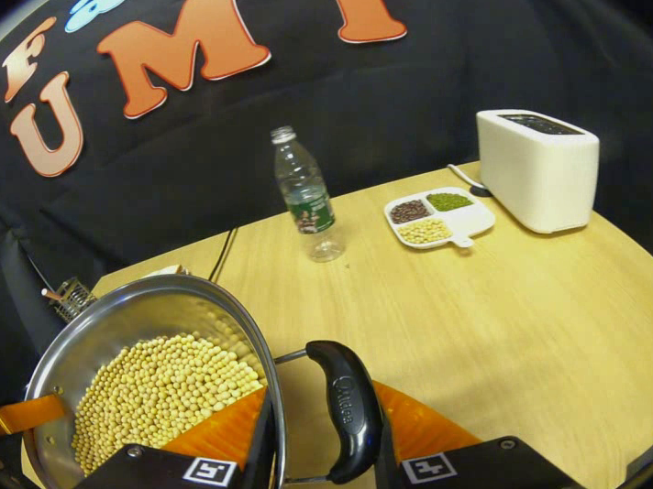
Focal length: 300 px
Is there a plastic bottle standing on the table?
Yes, there is

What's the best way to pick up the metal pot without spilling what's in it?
Grip it firmly by its black handle and keep it level as you lift.

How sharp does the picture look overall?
Slightly soft and grainy

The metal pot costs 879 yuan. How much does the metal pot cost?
The metal pot costs 879 yuan.

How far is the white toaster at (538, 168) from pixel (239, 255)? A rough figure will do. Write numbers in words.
five hundred twenty-three millimetres

